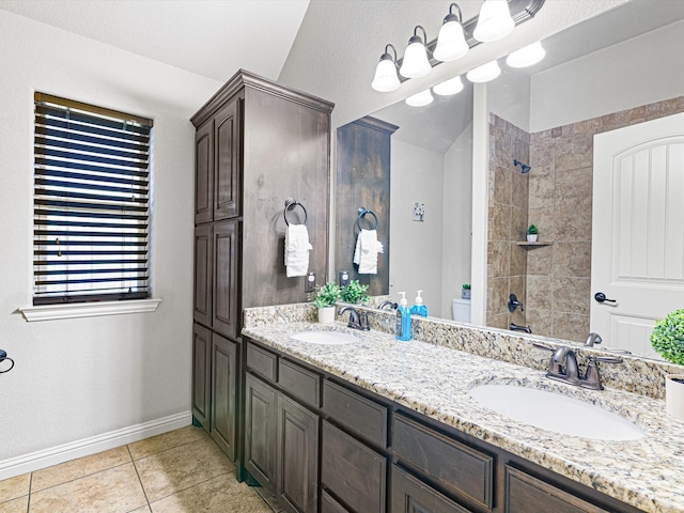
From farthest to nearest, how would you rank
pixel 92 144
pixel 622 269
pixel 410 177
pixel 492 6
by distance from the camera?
pixel 92 144, pixel 410 177, pixel 492 6, pixel 622 269

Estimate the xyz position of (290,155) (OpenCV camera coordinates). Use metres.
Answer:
(-0.31, -0.61, 2.20)

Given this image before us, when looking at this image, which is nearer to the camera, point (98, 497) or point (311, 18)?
point (98, 497)

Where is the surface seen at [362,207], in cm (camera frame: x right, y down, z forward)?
(13, -29, 220)

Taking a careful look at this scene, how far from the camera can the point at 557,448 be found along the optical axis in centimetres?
75

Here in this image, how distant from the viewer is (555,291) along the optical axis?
1.31 meters

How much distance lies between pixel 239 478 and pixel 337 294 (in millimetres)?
1160

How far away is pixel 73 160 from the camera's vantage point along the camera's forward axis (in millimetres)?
2277

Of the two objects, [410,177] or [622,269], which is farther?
[410,177]

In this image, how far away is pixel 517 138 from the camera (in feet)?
4.61

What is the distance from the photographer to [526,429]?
2.76ft

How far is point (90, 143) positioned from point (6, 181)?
496 millimetres

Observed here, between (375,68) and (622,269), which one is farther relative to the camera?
(375,68)

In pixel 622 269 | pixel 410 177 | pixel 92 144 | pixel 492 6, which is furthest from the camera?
pixel 92 144

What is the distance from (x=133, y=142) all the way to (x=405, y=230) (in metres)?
1.96

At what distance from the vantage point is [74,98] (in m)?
2.25

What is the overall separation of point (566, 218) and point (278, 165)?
4.95ft

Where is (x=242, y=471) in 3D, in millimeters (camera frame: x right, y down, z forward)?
(-557, 1199, 2033)

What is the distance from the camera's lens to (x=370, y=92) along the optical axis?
215cm

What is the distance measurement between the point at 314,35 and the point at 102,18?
1303mm

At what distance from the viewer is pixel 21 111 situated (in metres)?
2.08

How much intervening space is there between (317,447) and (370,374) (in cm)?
44

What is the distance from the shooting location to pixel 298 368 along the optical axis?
1.56 meters
